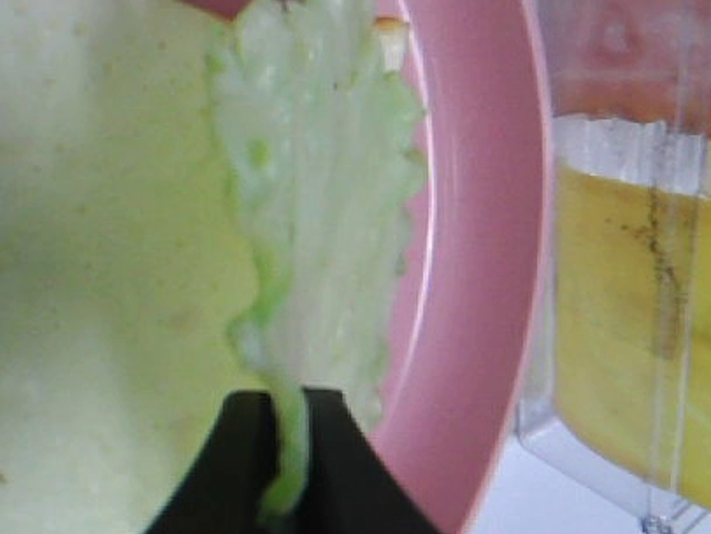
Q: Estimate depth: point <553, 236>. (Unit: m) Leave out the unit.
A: 0.250
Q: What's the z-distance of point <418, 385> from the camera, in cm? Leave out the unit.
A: 21.6
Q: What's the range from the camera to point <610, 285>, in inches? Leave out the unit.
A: 9.4
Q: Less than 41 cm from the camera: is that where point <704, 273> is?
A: yes
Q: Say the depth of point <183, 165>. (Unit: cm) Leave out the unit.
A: 13.2
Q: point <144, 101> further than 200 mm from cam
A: no
